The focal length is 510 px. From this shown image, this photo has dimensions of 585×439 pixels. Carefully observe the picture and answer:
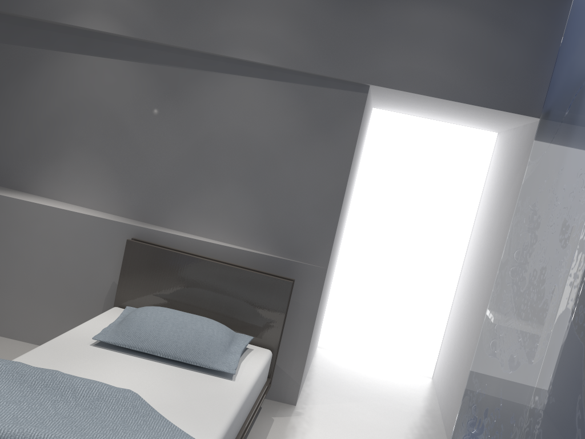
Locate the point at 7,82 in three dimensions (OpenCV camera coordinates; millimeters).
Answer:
(-1856, -894, 3296)

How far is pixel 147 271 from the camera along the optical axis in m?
3.01

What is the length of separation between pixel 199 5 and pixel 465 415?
278 cm

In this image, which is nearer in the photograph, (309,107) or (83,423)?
(83,423)

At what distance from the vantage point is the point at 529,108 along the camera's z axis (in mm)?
2770

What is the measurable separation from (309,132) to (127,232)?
126 centimetres

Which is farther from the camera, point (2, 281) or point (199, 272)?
point (2, 281)

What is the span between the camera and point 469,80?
2.80m

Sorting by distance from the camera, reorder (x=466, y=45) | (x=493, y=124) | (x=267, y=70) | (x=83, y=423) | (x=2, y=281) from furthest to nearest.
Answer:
(x=493, y=124) → (x=2, y=281) → (x=267, y=70) → (x=466, y=45) → (x=83, y=423)

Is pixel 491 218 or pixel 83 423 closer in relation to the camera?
pixel 83 423

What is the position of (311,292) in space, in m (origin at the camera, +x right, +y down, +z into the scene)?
(0.11, 0.45, 3.08)

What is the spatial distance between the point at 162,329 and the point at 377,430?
150 centimetres

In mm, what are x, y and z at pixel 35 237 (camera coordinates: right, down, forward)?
(-1591, 111, 3139)

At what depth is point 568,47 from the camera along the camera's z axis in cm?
254

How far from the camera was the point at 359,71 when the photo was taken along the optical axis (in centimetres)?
288

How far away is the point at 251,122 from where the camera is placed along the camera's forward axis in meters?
3.05

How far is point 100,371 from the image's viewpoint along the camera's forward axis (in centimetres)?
223

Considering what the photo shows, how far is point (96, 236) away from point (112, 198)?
0.28m

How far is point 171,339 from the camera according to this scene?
97.6 inches

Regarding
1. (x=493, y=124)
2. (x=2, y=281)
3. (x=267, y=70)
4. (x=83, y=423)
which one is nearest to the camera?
(x=83, y=423)

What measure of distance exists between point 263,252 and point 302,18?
1386mm

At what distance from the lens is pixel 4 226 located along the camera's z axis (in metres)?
3.14

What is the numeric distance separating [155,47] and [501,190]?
2.38m
